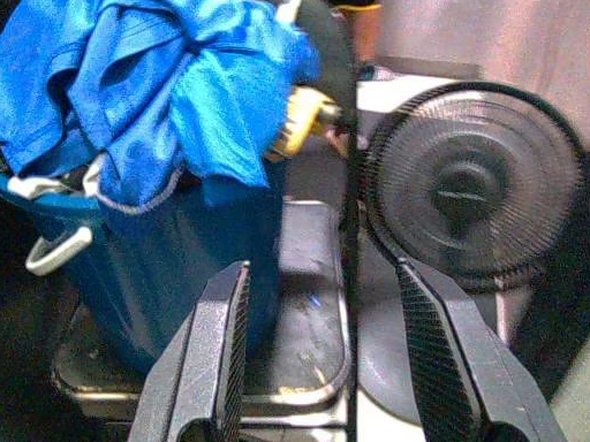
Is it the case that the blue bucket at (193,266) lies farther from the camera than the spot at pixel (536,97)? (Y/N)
N
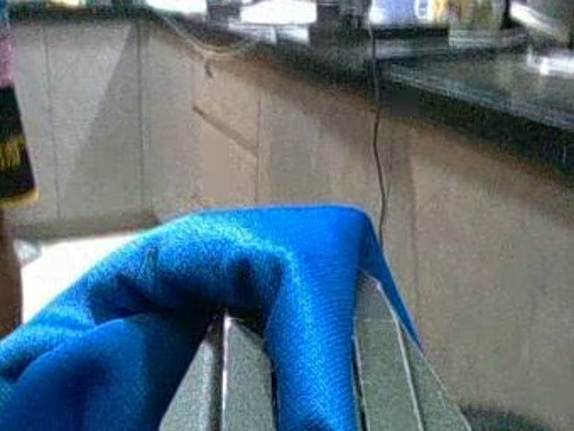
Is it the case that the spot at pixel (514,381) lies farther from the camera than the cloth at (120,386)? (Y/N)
Y
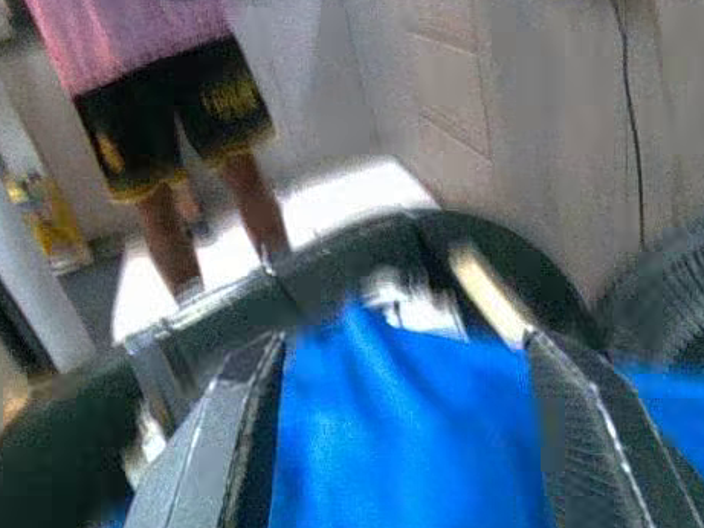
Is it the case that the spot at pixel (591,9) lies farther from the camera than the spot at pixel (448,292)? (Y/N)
Y
